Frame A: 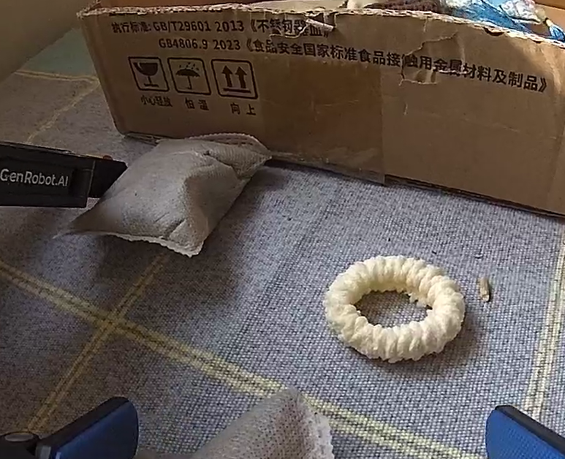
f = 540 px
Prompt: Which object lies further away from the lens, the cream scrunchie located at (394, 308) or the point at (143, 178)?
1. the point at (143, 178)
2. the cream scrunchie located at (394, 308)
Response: 1.

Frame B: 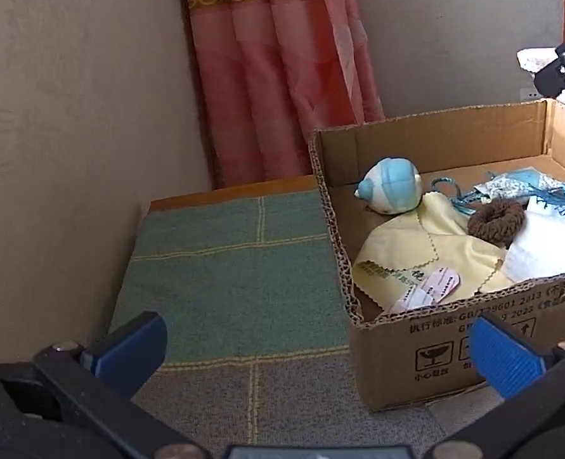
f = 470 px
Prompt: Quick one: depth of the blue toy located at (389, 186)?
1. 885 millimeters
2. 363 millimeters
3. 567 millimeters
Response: 2.

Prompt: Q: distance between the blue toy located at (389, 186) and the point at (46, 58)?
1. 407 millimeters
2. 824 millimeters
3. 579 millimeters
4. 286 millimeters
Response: 4.

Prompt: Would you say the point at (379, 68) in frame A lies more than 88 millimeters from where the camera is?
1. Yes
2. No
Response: 1.

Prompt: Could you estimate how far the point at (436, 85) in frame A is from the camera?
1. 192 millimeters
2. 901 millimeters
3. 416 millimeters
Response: 1.

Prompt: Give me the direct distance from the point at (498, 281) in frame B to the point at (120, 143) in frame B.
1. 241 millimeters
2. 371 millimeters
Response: 2.

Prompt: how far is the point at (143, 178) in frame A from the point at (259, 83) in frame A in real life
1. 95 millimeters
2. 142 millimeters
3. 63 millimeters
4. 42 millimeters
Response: 3.

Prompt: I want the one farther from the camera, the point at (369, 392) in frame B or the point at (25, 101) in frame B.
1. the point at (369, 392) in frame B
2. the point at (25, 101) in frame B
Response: 2.

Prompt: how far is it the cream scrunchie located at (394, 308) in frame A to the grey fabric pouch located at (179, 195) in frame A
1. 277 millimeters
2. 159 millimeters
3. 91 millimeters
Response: 3.

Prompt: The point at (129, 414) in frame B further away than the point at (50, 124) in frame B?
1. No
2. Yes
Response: 1.

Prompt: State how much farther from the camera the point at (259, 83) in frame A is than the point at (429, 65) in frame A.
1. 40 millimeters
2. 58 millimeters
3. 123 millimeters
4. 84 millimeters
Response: 1.

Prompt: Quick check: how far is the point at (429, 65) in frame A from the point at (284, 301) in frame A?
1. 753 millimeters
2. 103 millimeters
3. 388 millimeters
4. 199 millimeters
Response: 2.

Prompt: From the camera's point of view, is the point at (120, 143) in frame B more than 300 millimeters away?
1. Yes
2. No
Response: 1.

